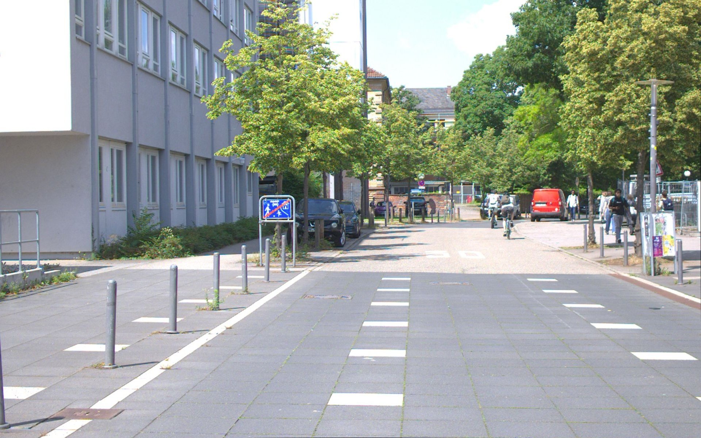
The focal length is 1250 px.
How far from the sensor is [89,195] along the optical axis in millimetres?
31384

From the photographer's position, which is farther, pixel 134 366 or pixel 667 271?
pixel 667 271

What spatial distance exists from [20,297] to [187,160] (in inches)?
982

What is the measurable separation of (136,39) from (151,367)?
83.7ft

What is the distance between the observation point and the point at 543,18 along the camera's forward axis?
55.5 meters

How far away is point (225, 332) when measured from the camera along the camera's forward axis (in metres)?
14.7

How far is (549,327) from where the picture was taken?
15.5m

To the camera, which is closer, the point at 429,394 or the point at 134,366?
the point at 429,394

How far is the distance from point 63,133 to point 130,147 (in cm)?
527

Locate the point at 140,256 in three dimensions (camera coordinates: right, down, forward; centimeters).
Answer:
(-523, 105, 3142)

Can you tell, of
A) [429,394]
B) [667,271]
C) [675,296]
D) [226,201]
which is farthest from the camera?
[226,201]

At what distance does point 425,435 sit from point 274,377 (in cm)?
293

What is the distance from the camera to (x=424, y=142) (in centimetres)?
6977

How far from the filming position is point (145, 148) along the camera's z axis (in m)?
36.0

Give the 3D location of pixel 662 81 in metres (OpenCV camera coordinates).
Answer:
(7.13, -2.99, 28.38)

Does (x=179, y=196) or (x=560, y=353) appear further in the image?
(x=179, y=196)

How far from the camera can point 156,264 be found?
29.4m

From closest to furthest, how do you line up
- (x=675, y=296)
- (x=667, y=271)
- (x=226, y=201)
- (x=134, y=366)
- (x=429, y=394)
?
(x=429, y=394), (x=134, y=366), (x=675, y=296), (x=667, y=271), (x=226, y=201)

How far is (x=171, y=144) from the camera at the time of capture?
39.8 metres

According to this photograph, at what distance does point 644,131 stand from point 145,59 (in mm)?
15010

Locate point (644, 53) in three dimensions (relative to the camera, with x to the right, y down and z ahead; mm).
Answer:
(6649, -3590, 28039)

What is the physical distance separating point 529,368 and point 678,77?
59.1ft

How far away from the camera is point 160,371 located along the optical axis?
11.2 m
